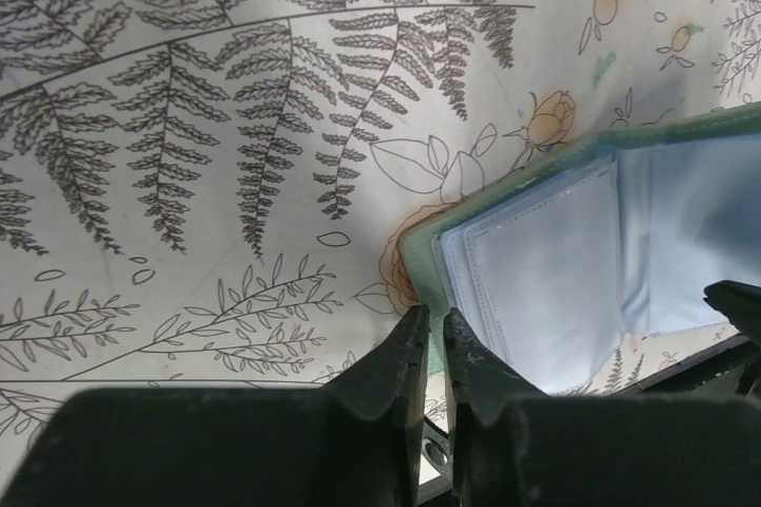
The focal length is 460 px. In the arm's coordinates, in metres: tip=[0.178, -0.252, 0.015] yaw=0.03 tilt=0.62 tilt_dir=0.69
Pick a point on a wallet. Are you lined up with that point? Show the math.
Wallet: pixel (574, 259)
Spot straight below the gripper: (426, 306)
Error right in the image ≈ 0.052 m
Error up in the image ≈ 0.010 m
Image right, in the arm's axes = (cos(yaw), sin(yaw)) = (cos(0.03), sin(0.03)) = (1.000, 0.030)
Image up, in the arm's axes = (-sin(yaw), cos(yaw)) = (-0.030, 1.000)
Move = error right × image right + error up × image up = 0.052 × (1.000, 0.030) + 0.010 × (-0.030, 1.000) = (0.052, 0.012) m
Goal = tip + move = (0.178, -0.252) + (0.052, 0.012) = (0.230, -0.240) m
Distance to move = √(0.052² + 0.012²) = 0.053 m
Lined up (within 0.02 m)? 0.053 ≥ 0.02, so no
